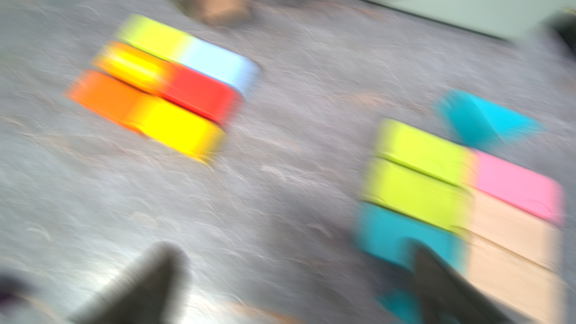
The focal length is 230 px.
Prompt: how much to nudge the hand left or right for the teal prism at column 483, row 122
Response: 5.5in to the right.

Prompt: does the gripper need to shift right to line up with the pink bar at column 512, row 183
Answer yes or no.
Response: Yes.

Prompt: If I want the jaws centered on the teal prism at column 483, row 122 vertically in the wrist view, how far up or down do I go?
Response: 0.7in up.

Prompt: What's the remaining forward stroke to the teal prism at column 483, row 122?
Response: 3.8in.

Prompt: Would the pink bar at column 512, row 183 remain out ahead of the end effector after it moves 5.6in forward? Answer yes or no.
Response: No.

